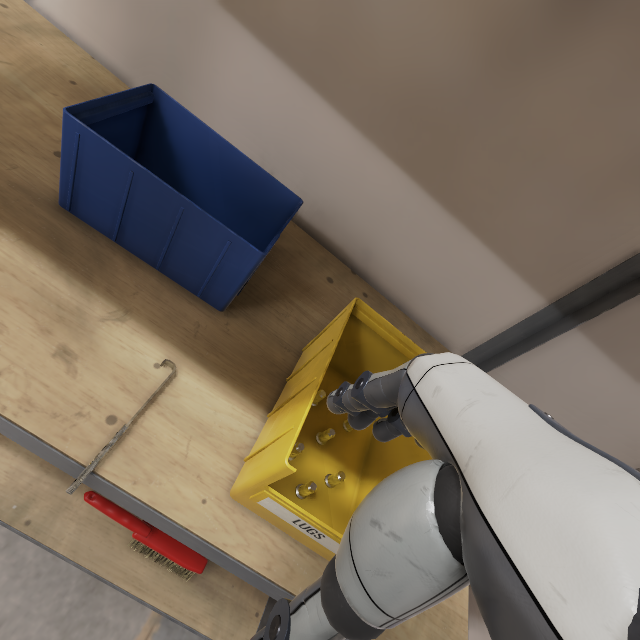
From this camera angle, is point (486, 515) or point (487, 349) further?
point (487, 349)

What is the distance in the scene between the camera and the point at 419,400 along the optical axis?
0.383 ft

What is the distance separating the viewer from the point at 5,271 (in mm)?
360

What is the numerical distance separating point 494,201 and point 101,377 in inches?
22.82

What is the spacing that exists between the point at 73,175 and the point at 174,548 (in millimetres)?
707

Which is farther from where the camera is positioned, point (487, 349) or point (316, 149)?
point (487, 349)

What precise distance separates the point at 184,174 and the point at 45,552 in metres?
0.809

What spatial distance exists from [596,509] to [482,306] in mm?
671

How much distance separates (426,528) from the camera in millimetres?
84

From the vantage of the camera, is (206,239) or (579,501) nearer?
(579,501)

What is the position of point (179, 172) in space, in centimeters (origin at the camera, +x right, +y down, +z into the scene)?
(-20.1, -21.1, 52.0)

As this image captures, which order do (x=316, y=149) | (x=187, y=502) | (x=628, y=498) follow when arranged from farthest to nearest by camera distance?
(x=316, y=149)
(x=187, y=502)
(x=628, y=498)

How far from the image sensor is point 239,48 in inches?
21.60

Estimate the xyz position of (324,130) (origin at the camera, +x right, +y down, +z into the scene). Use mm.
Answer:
(7, -302, 581)

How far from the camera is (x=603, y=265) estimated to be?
22.49 inches

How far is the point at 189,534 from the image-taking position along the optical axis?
32.9 centimetres

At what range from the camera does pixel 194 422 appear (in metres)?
0.383

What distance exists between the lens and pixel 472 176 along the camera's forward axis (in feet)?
1.817

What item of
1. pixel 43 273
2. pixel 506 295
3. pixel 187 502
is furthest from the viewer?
pixel 506 295

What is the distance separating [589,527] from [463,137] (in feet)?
1.894

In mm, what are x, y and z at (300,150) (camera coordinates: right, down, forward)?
(-33, -285, 612)

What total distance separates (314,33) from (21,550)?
106.7 cm

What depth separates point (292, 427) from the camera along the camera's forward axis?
31.4 cm
